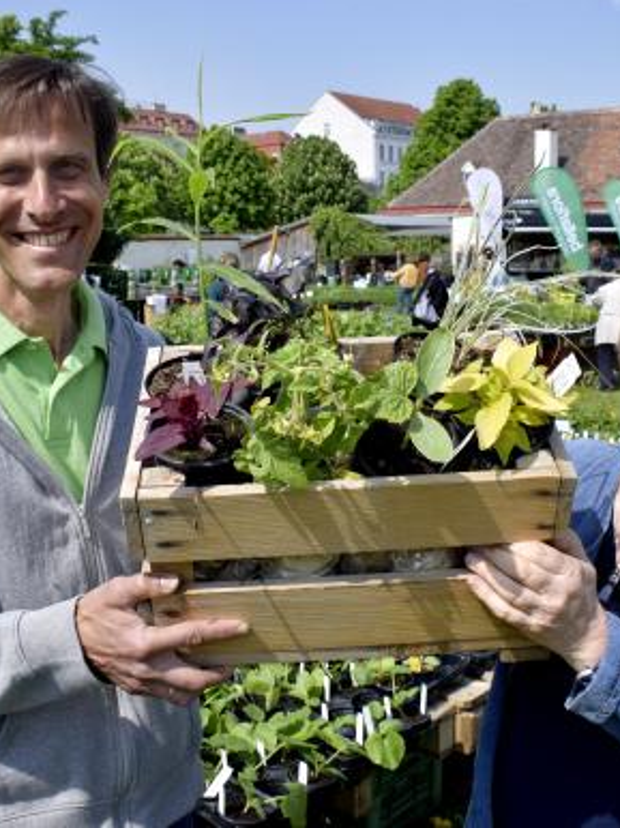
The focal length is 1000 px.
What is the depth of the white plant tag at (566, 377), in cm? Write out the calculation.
Endpoints: (578, 360), (551, 390)
True size ≈ 5.9 cm
Size in pixels = √((578 - 551)² + (390 - 360)²) = 40 px
Depth = focal length × true size / size in pixels = 1000 × 5.9 / 40 = 147.5 cm
